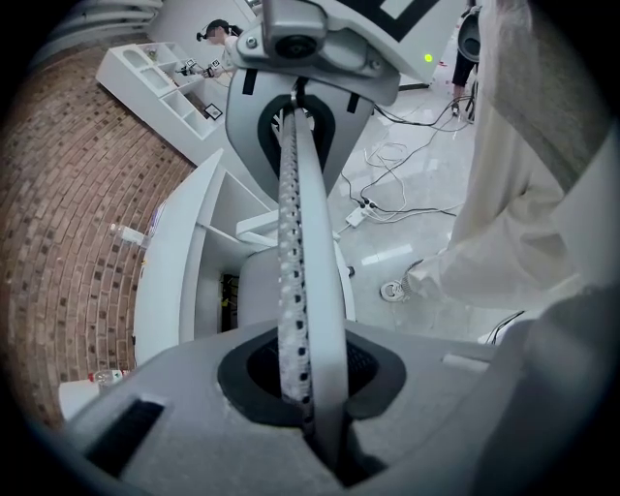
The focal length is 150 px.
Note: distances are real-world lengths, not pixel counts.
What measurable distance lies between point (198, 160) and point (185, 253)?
1.258 m

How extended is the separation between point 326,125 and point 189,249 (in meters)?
0.483

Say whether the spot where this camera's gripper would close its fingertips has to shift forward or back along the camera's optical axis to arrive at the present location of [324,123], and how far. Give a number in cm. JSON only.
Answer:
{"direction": "back", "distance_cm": 2.6}

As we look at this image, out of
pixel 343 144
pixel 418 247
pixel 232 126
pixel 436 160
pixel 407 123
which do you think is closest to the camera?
pixel 232 126

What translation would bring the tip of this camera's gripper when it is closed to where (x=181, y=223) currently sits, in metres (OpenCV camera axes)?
(-0.455, -0.127, 0.299)

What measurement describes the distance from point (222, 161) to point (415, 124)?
1.938 meters

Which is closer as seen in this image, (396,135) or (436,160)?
(436,160)

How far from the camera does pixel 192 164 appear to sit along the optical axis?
1046 mm

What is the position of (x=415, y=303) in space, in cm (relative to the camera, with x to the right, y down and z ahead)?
(56.6, 32.2, 66.5)

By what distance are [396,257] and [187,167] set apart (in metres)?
1.844

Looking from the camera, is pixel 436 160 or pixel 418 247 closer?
pixel 418 247

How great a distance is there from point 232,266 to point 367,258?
848mm

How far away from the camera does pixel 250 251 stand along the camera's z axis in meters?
0.674

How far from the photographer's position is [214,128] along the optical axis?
0.859 m

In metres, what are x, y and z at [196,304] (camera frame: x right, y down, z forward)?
(-0.648, 0.341, 0.671)

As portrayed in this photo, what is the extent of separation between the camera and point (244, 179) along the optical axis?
4.431ft

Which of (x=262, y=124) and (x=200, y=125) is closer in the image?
(x=262, y=124)

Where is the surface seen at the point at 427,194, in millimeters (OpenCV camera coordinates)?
(811, -350, 829)

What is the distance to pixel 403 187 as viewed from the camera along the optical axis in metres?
0.914

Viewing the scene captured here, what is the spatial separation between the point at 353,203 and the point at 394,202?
0.292 m

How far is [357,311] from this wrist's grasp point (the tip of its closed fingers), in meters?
0.786

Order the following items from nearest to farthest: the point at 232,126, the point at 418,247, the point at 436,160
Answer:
the point at 232,126, the point at 418,247, the point at 436,160

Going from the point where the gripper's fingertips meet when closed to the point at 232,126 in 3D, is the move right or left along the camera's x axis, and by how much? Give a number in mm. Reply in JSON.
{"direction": "left", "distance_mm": 57}

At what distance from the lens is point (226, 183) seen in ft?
2.128

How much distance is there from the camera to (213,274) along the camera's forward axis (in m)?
0.840

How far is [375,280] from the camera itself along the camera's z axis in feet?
2.616

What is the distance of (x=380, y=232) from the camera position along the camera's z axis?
0.877 meters
